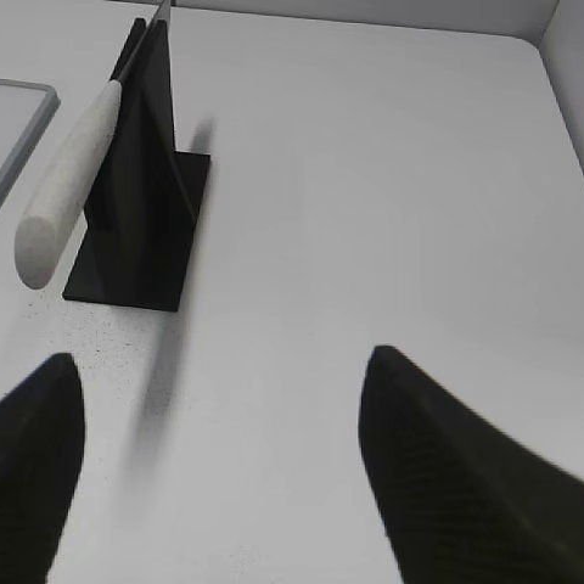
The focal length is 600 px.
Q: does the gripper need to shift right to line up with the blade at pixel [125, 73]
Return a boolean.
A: false
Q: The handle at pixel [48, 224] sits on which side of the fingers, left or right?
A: Left, judging by the image.
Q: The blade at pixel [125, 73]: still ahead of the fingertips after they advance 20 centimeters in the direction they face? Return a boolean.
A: true
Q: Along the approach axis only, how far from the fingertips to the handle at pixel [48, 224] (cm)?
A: 13.5 centimeters more.
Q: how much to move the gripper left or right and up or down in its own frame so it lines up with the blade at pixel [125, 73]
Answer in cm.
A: Move the gripper 5.5 centimeters left and 3.2 centimeters up.
